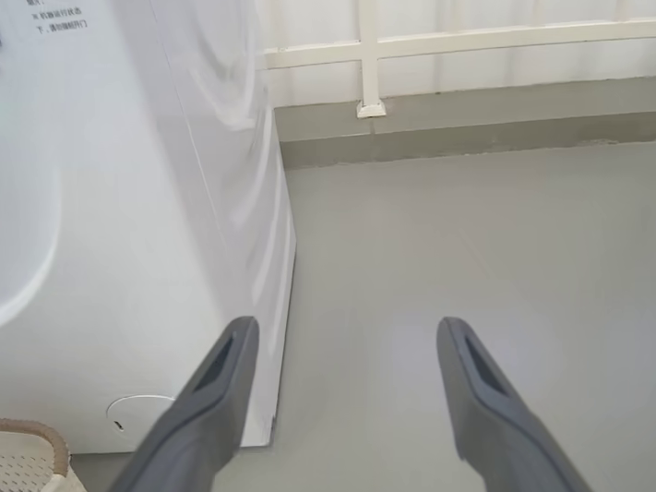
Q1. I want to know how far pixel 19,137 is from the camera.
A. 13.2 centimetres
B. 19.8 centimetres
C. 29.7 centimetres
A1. C

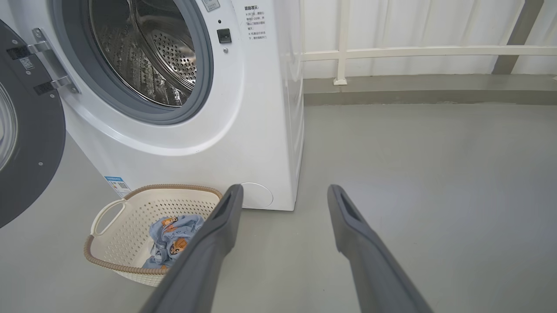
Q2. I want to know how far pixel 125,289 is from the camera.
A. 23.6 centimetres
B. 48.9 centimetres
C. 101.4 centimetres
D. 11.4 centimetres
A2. B

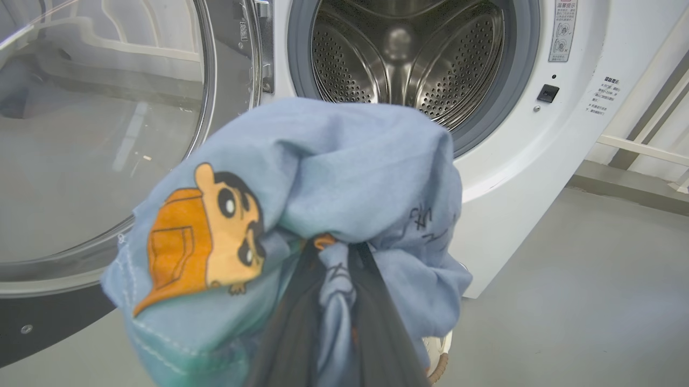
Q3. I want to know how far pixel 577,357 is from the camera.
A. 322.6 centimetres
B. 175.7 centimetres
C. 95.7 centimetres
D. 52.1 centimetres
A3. D

